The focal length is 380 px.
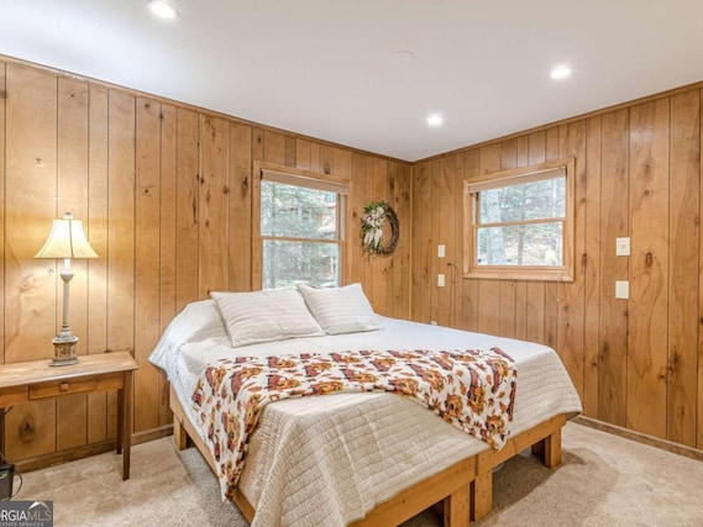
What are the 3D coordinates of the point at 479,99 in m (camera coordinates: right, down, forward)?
(0.88, -1.12, 2.57)

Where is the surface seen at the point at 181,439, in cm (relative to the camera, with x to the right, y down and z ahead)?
(-107, 111, 246)

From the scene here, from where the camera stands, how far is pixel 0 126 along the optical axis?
220 cm

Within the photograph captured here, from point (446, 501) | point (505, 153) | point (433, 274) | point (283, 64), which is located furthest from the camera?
point (433, 274)

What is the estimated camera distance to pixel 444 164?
12.6 ft

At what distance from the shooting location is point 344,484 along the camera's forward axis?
1.26 meters

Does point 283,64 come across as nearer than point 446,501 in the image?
No

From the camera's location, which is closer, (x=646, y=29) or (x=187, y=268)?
(x=646, y=29)

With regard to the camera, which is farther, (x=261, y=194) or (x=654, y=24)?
(x=261, y=194)

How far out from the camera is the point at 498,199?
3423 mm

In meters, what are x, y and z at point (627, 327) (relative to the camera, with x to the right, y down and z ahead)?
(1.93, 0.45, 2.58)

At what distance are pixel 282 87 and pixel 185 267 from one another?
140 centimetres

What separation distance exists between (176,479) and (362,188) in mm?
2773

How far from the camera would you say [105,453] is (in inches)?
96.3

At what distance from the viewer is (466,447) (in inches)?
64.7

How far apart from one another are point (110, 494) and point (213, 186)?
197cm

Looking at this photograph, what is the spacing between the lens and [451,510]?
1.63 meters

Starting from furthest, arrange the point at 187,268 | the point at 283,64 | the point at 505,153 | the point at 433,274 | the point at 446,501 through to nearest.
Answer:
1. the point at 433,274
2. the point at 505,153
3. the point at 187,268
4. the point at 283,64
5. the point at 446,501

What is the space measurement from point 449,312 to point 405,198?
133 cm

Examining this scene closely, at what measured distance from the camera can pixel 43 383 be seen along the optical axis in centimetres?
192

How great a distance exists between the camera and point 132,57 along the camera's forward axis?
2138 millimetres

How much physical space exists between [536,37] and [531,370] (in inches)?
67.0

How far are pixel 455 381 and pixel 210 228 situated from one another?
207 centimetres
